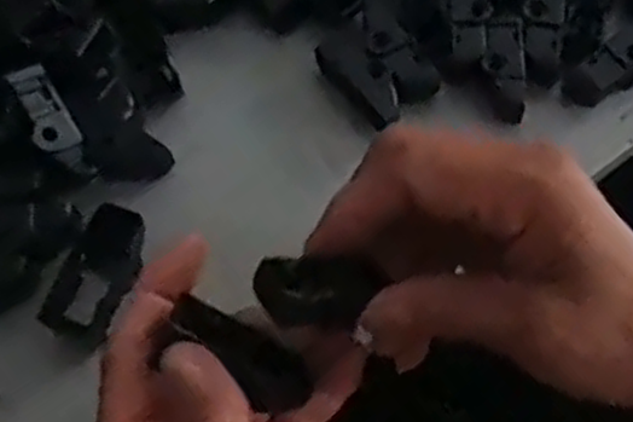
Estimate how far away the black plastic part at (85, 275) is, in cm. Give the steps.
Edge pixels: (132, 211), (64, 336)
Actual size ≈ 5.3 cm
Size in the image = √((132 - 64)² + (336 - 211)²) = 142 px
Focal length ≈ 900 px
Distance = focal length · actual size / size in the image = 900 · 5.3 / 142 = 33.6 cm
